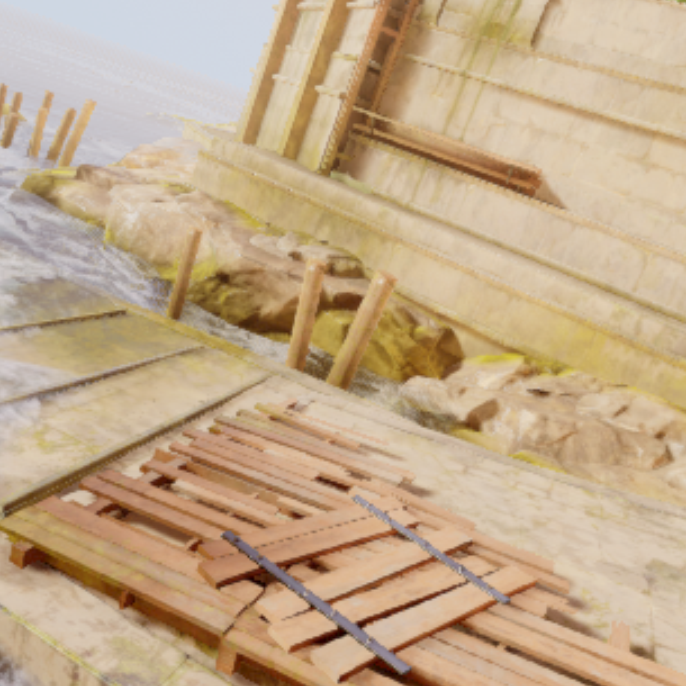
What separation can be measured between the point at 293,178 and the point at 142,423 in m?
9.44

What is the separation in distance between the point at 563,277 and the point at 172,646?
37.3 feet

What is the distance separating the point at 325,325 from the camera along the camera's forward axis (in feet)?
47.6

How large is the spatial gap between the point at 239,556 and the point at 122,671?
130 centimetres

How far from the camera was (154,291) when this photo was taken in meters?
15.0

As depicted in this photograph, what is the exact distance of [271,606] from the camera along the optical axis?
5.40 m

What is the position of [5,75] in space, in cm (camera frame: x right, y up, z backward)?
(-2589, 2051, -5215)

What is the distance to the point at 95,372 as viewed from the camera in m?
9.34

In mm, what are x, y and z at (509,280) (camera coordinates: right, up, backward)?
(3191, 1277, -14323)

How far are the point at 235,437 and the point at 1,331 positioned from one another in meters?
3.86

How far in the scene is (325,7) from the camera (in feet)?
63.2

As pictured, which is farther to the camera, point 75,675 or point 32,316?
point 32,316

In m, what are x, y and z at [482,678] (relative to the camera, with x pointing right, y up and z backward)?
(0.95, -2.33, -5.26)

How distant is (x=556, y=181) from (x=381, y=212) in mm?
3805

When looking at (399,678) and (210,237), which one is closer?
(399,678)

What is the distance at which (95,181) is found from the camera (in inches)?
683

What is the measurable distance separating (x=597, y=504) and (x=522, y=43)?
35.1 ft

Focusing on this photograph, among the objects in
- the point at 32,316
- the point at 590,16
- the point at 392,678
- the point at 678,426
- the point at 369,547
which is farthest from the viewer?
the point at 590,16

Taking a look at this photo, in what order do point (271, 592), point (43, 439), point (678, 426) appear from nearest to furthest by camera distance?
point (271, 592) → point (43, 439) → point (678, 426)

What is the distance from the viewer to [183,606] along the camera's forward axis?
5.28 m

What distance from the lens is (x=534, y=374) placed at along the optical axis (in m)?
13.6

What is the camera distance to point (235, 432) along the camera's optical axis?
867 centimetres

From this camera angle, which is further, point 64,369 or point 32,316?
point 32,316
